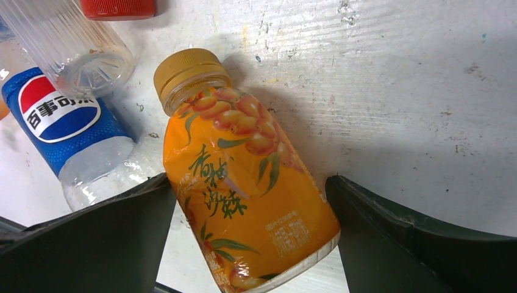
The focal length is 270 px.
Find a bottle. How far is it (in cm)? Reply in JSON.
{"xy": [264, 225], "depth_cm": 9.6}
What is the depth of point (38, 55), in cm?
16.8
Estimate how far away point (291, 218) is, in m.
0.098
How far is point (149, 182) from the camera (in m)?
0.123
